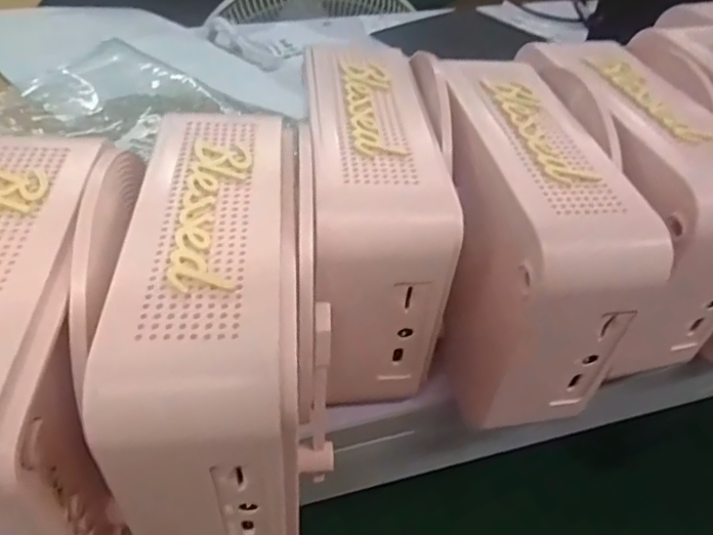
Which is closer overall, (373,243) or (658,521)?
(373,243)

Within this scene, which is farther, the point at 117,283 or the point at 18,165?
the point at 18,165

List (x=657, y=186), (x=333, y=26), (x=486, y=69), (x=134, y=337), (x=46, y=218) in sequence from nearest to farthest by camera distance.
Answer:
(x=134, y=337), (x=46, y=218), (x=657, y=186), (x=486, y=69), (x=333, y=26)

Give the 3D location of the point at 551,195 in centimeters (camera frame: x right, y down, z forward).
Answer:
(5.7, -2.1, 16.9)

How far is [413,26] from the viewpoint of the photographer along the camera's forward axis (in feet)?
1.712

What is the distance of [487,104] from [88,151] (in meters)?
0.135

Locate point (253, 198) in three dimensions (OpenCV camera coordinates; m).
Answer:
(-0.029, -0.020, 0.163)

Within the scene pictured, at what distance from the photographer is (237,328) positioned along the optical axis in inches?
5.07

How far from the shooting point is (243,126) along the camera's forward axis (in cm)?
18.9

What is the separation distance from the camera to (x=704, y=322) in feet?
0.713

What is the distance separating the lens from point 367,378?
20.6 cm

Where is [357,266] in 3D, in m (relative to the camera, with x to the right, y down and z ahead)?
(0.000, 0.000, 0.168)

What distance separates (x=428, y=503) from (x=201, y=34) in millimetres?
651

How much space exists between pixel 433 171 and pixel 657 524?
0.811m

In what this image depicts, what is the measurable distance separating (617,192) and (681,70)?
0.098 m

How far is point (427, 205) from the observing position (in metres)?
0.165

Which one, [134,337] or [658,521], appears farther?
[658,521]

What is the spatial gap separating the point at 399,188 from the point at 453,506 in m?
0.710

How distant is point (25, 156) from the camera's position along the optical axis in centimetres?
17.0

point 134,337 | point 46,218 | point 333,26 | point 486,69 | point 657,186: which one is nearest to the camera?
point 134,337

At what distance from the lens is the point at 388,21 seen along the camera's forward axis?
51.9 cm

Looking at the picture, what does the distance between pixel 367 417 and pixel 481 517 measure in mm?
618

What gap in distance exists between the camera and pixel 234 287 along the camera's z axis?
0.450 ft
